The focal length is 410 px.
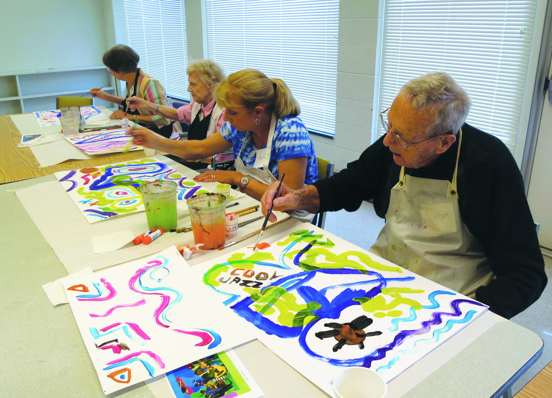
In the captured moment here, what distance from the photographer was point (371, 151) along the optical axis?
1.48 meters

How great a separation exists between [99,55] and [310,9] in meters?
4.26

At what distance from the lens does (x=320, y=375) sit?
0.77 meters

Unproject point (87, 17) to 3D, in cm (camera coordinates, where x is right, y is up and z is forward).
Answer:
(-280, 270, 616)

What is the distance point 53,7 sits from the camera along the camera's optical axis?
5.75 m

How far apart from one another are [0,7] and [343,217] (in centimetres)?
527

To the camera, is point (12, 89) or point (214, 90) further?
point (12, 89)

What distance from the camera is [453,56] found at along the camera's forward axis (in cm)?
263

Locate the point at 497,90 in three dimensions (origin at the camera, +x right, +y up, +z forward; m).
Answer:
(1.32, 0.65, 2.46)

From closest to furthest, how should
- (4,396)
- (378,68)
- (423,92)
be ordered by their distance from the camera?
(4,396) < (423,92) < (378,68)

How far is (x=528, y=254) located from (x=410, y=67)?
6.79 ft

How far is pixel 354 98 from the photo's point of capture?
10.5ft

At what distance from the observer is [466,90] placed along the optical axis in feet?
8.59

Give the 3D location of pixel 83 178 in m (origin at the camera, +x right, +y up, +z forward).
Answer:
(-0.86, 0.09, 1.85)

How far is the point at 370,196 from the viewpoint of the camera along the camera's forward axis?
5.17 feet

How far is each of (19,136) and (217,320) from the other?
8.08 feet

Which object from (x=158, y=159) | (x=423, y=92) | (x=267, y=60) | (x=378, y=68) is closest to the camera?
(x=423, y=92)

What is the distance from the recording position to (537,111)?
234cm

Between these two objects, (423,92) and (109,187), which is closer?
(423,92)

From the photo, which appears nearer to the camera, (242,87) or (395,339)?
(395,339)

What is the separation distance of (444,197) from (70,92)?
6255 millimetres

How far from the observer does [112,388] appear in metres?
0.75

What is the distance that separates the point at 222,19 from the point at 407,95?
151 inches
